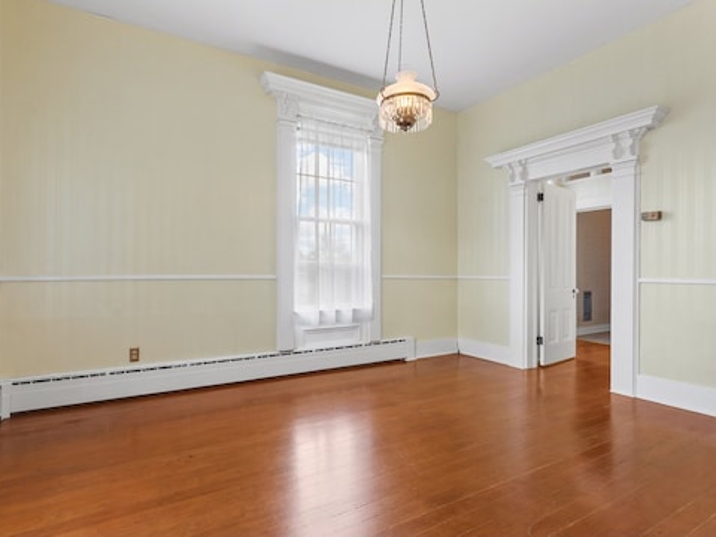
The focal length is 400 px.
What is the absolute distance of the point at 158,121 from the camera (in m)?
3.42

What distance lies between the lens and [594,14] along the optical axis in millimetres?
3377

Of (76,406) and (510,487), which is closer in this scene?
(510,487)

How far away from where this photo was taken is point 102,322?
3.19 m

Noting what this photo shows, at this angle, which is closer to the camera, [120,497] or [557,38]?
[120,497]

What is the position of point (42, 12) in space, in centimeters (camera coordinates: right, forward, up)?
(-243, 297, 197)

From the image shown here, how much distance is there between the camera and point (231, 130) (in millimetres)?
3766

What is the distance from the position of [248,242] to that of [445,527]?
290 cm

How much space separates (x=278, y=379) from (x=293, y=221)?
1.57m

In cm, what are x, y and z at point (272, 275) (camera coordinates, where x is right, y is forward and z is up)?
(-86, 397, -7)

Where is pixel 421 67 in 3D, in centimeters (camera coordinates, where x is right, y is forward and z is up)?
(63, 414, 204)

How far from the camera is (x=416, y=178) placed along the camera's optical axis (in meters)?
4.98

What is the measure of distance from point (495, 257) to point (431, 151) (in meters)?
1.53

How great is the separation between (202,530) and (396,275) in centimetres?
351

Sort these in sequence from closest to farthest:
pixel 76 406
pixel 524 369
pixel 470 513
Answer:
pixel 470 513 → pixel 76 406 → pixel 524 369

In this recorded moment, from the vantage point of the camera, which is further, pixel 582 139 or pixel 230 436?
pixel 582 139

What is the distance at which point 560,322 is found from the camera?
16.0ft

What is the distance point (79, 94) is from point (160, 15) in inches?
36.2

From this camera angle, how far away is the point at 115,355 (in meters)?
3.24

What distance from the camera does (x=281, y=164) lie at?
13.1 feet

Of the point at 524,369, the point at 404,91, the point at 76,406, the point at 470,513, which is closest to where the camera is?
the point at 470,513

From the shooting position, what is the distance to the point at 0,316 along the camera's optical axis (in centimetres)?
285

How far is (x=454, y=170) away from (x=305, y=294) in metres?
2.65
